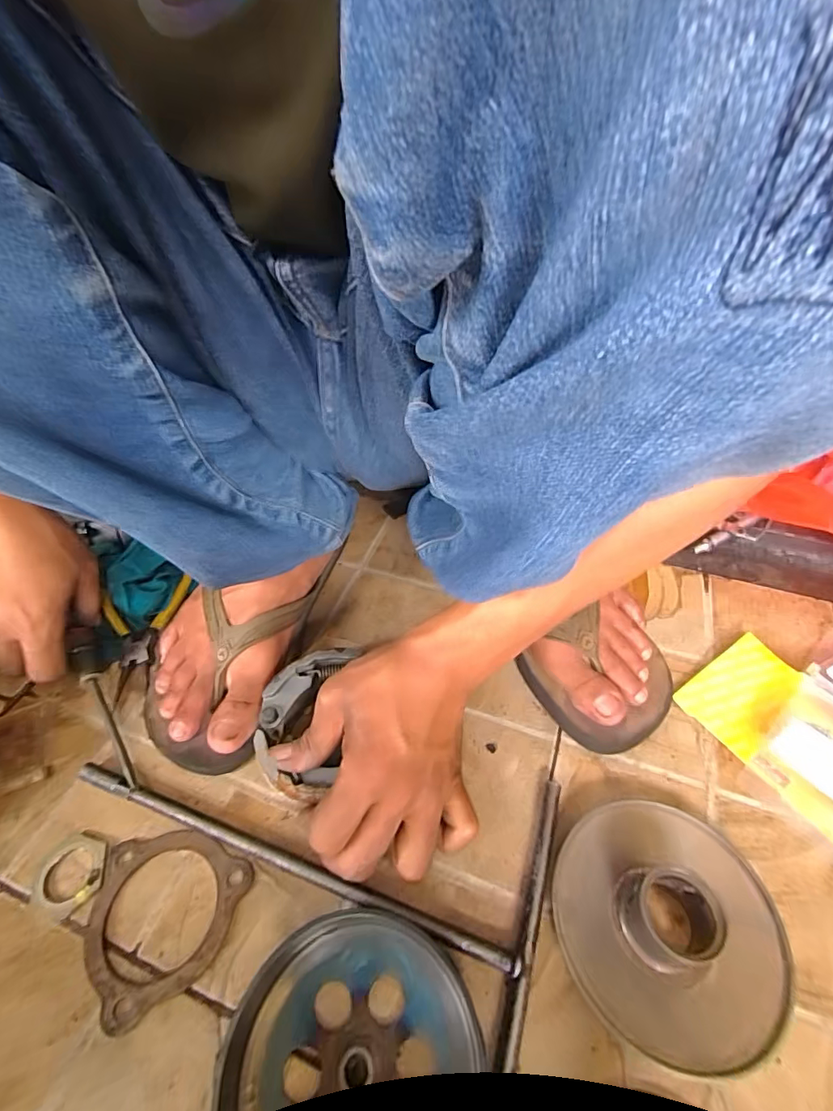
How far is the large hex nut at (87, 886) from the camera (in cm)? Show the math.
Edges: (102, 839), (43, 911)
True size ≈ 5.7 cm
Size in the image = √((102 - 43)² + (911 - 839)²) = 93 px
Focal length ≈ 490 px
Depth = focal length × true size / size in the image = 490 × 5.7 / 93 = 30.0 cm
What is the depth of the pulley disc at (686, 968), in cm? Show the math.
Edges: (672, 806), (672, 1069)
True size ≈ 14.1 cm
Size in the image = 1069 - 806 = 263 px
Depth = focal length × true size / size in the image = 490 × 14.1 / 263 = 26.3 cm
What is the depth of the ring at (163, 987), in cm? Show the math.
Edges: (205, 834), (107, 1036)
True size ≈ 12.8 cm
Size in the image = √((205 - 107)² + (1036 - 834)²) = 225 px
Depth = focal length × true size / size in the image = 490 × 12.8 / 225 = 27.9 cm
